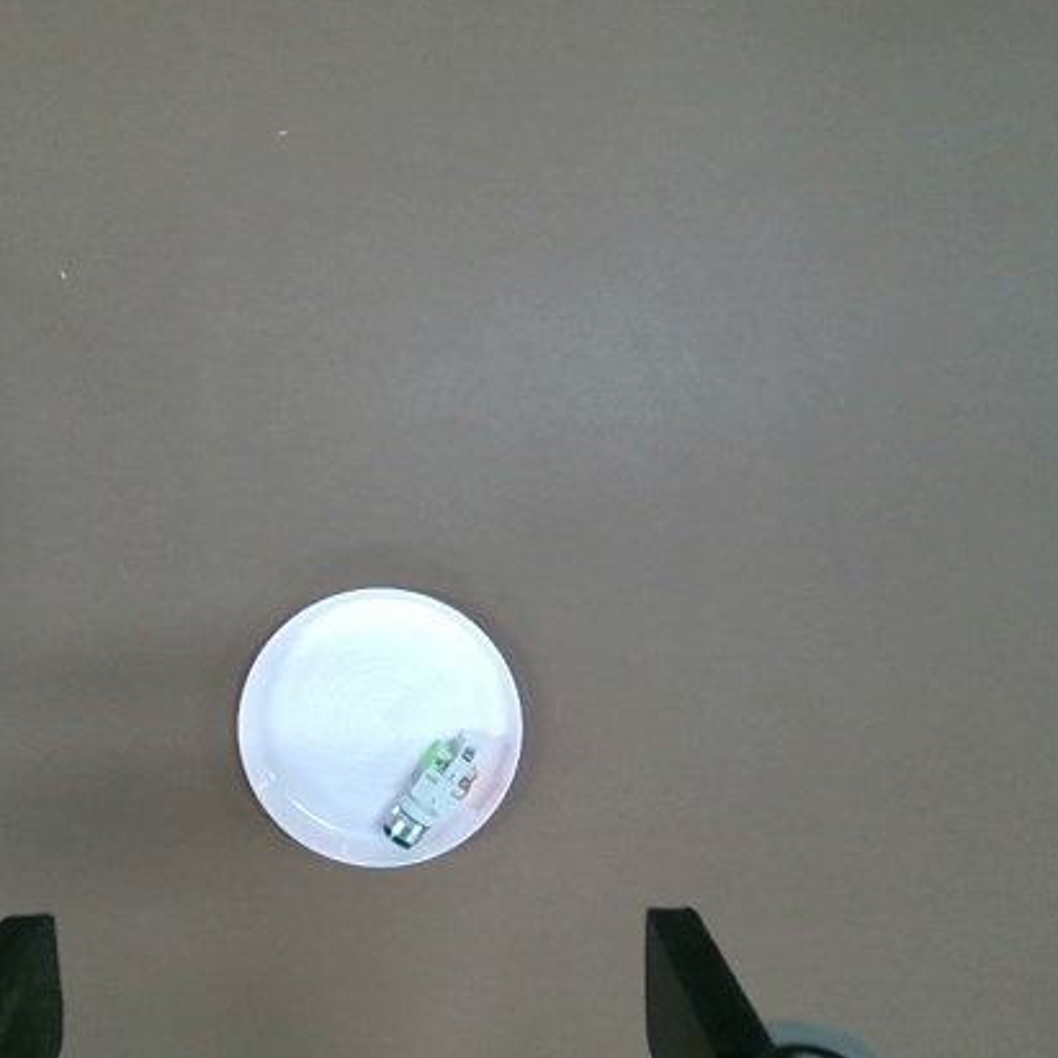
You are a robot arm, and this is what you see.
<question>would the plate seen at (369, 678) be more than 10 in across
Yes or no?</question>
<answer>No</answer>
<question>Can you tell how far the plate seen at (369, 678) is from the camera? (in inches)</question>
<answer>25.9 in</answer>
